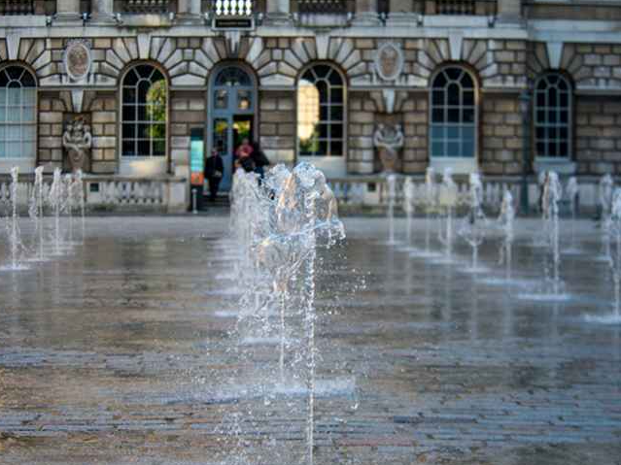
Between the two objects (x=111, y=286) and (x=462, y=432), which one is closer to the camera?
(x=462, y=432)

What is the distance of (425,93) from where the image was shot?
39546mm

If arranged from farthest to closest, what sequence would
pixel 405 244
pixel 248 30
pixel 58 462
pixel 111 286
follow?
pixel 248 30, pixel 405 244, pixel 111 286, pixel 58 462

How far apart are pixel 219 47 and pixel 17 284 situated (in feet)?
74.8

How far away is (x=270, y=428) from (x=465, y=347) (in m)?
4.01

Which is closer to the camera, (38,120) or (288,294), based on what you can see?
(288,294)

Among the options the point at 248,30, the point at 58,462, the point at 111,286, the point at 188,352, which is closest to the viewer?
the point at 58,462

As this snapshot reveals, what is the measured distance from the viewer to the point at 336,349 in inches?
461

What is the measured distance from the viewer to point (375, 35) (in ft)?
129

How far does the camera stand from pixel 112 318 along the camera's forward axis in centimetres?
1365

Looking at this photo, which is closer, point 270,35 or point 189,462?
point 189,462

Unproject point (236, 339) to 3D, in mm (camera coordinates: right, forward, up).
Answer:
(-672, 12242, -972)

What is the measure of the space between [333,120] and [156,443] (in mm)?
32271

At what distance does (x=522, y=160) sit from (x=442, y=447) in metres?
32.3

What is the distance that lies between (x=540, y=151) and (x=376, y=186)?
6283 millimetres

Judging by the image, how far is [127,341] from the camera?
12.0 meters

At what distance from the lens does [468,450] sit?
782 centimetres

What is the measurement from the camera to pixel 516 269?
68.8ft

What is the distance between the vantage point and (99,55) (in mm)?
39370

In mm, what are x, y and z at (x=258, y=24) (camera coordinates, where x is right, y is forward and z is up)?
(-1495, 39083, 6038)

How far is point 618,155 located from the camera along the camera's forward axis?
4102 cm

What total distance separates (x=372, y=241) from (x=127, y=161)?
46.6 feet

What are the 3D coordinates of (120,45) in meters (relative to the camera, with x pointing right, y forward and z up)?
(-5.57, 39.28, 5.48)
